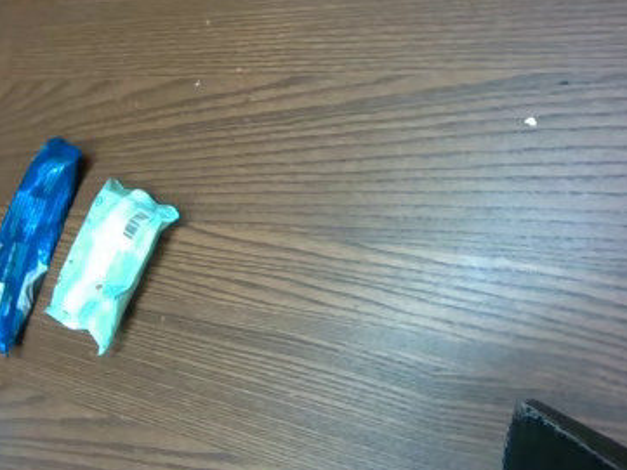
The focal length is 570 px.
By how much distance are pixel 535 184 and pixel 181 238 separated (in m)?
0.253

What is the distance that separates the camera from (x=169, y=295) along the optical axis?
0.438 metres

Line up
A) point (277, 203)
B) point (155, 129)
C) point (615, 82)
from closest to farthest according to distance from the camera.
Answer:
point (615, 82), point (277, 203), point (155, 129)

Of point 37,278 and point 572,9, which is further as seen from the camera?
point 37,278

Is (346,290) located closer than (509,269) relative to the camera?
No

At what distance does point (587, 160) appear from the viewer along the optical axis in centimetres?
36.3

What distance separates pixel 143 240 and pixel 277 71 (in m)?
0.165

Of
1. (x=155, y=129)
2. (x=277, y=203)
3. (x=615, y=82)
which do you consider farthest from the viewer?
(x=155, y=129)

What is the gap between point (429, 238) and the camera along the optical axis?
15.16 inches

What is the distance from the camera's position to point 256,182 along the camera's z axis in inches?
16.80

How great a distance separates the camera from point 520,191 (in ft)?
1.220

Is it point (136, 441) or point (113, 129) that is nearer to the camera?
point (136, 441)

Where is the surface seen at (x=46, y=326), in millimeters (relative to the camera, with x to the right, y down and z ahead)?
(-237, 82, 473)

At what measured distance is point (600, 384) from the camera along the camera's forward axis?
348 mm

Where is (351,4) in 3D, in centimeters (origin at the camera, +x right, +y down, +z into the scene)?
(2.7, -17.1, 42.1)

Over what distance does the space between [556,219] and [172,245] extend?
27.0 cm

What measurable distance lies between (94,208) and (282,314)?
0.580 ft

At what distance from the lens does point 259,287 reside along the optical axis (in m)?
0.416

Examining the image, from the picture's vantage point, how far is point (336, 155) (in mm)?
411

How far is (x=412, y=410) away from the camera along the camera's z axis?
37.6cm

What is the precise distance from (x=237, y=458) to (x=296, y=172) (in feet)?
0.699

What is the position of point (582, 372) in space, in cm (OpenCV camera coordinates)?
(15.3, 7.9, 35.1)

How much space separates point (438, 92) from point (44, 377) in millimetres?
394
